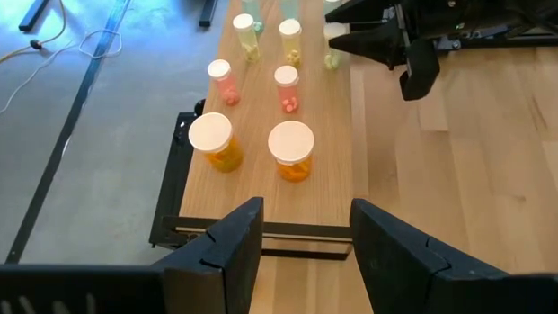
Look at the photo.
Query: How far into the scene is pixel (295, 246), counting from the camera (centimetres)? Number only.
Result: 43.8
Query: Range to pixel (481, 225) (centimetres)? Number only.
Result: 43.2
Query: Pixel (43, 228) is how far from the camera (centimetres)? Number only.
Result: 136.9
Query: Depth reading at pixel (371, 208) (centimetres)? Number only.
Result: 9.2
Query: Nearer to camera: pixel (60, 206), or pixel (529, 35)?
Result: pixel (529, 35)
